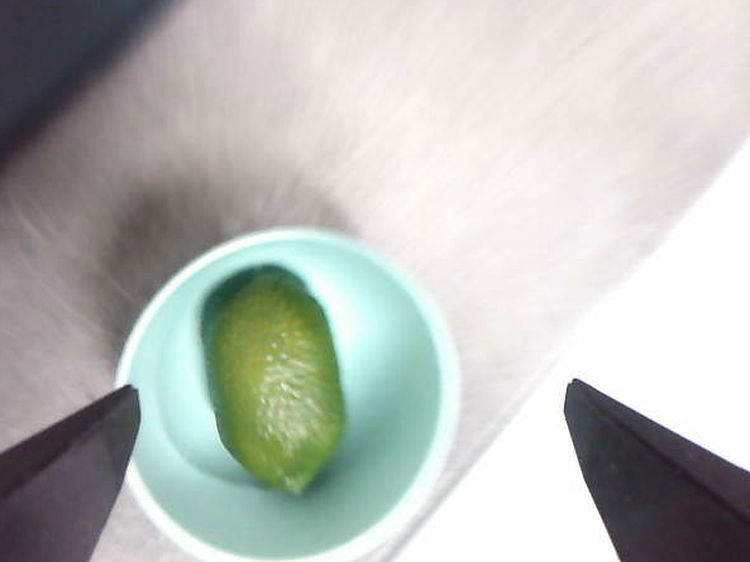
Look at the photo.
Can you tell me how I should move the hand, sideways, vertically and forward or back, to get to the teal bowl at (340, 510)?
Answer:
Travel 0.3 in to the left, 3.9 in down and 2.8 in forward.
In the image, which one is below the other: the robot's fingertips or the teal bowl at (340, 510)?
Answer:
In the image, the teal bowl at (340, 510) is below the robot's fingertips.
